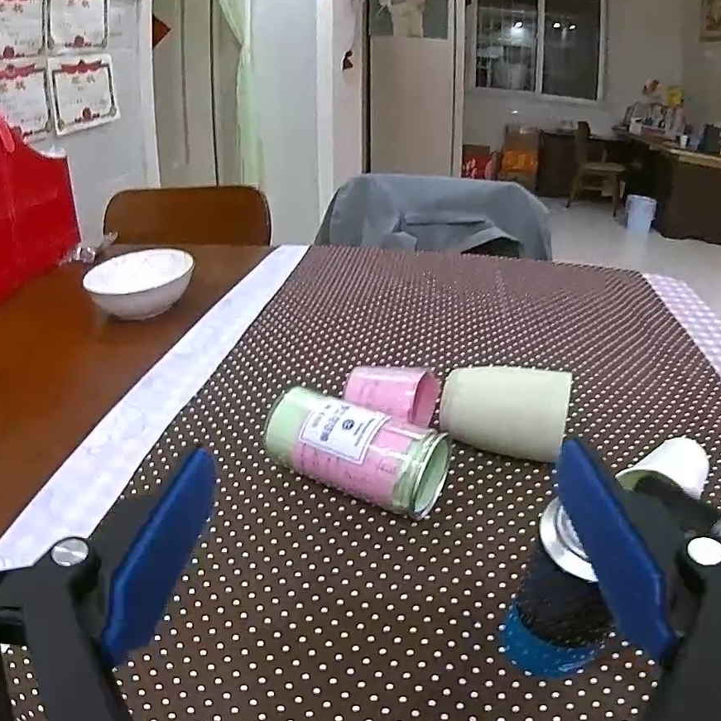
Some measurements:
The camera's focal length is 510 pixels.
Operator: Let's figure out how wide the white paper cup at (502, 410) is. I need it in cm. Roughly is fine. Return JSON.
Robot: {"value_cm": 7}
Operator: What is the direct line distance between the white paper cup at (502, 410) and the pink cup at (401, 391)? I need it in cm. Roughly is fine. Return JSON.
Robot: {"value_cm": 9}
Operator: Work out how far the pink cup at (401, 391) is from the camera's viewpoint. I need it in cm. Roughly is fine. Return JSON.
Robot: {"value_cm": 43}
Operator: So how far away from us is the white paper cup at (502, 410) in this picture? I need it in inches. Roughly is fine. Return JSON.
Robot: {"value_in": 16}
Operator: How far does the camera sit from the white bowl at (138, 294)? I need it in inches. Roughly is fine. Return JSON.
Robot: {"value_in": 24}
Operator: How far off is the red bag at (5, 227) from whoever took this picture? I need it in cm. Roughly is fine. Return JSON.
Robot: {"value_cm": 71}
